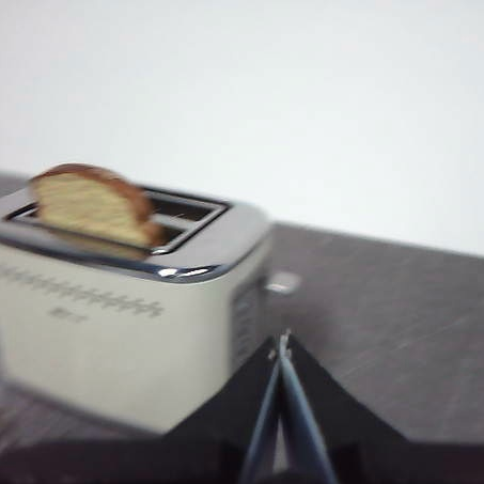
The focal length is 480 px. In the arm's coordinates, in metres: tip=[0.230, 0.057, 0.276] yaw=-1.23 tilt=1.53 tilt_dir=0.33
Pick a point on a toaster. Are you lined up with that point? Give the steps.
Toaster: at (113, 314)
Going straight down, the gripper lands: below the picture
Gap right in the picture ≈ -0.119 m
Gap up in the picture ≈ 0.225 m
Picture right, in the arm's axes = (cos(yaw), sin(yaw)) = (cos(-1.23), sin(-1.23)) = (0.334, -0.942)
Picture up, in the arm's axes = (-sin(yaw), cos(yaw)) = (0.942, 0.334)
Move = gap right × picture right + gap up × picture up = -0.119 × (0.334, -0.942) + 0.225 × (0.942, 0.334) = (0.172, 0.187) m
New position = tip + move = (0.230, 0.057) + (0.172, 0.187) = (0.402, 0.244) m
Length of the move = √(0.172² + 0.187²) = 0.254 m
Lined up (within 0.02 m)? 0.254 ≥ 0.02, so no
